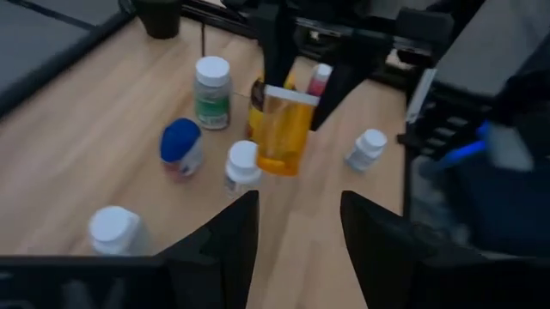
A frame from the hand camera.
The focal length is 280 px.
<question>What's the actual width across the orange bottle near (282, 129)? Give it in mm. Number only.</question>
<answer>39</answer>
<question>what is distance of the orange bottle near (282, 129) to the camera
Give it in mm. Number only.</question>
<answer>220</answer>
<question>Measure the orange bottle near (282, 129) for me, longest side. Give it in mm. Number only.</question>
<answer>69</answer>
